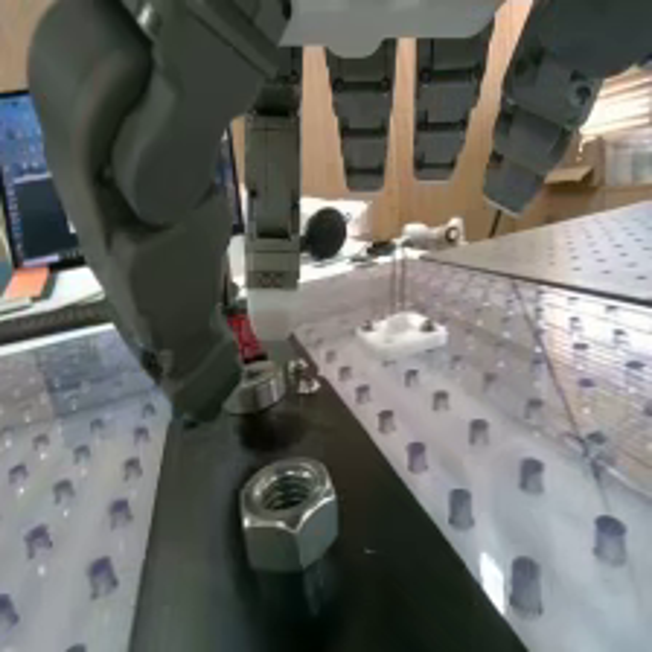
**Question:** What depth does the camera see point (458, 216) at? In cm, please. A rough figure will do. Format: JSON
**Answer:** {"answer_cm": 299}

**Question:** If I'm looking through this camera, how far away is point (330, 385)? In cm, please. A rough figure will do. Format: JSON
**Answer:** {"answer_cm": 17}

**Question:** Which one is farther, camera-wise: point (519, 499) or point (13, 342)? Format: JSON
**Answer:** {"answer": "point (13, 342)"}

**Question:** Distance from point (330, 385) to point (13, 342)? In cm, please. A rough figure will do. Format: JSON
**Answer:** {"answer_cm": 83}

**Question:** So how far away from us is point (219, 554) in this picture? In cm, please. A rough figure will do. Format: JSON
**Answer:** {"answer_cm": 10}

